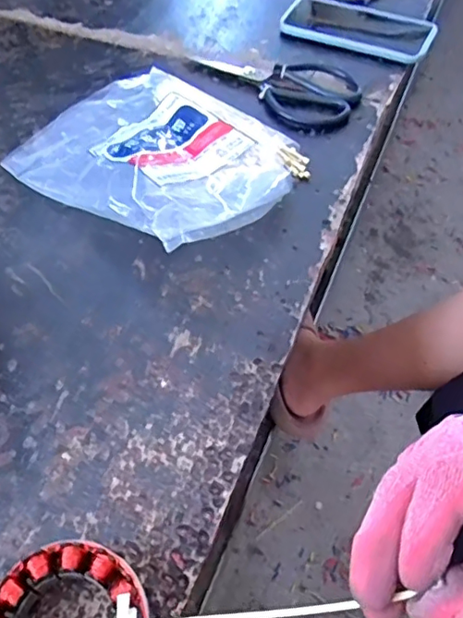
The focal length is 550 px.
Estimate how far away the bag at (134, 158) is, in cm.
51.3
